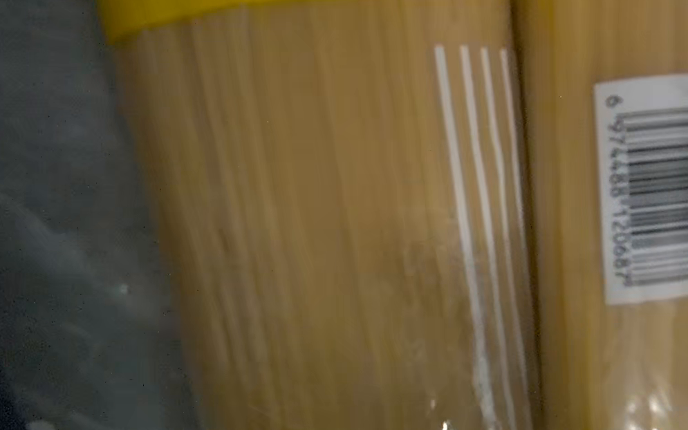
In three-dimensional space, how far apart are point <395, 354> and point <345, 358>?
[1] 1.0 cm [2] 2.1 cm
[1] 1.0 cm
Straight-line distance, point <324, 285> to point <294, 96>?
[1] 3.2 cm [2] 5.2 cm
[1] 3.2 cm
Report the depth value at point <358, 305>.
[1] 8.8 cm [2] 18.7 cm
[1] 8.8 cm
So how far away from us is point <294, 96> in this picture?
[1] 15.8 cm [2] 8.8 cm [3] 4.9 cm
[2] 8.8 cm
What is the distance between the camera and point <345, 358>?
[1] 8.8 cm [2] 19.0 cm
[1] 8.8 cm
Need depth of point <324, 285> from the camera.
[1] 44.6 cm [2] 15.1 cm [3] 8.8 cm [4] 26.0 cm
[3] 8.8 cm
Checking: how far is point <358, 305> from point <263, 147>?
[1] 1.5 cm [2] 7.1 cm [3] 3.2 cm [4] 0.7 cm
[3] 3.2 cm
